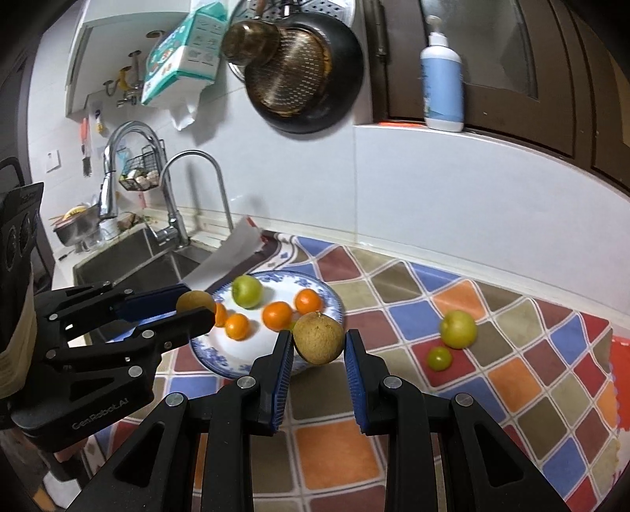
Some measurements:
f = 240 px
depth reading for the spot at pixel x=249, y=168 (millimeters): 475
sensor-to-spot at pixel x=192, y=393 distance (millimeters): 234
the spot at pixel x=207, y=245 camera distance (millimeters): 591
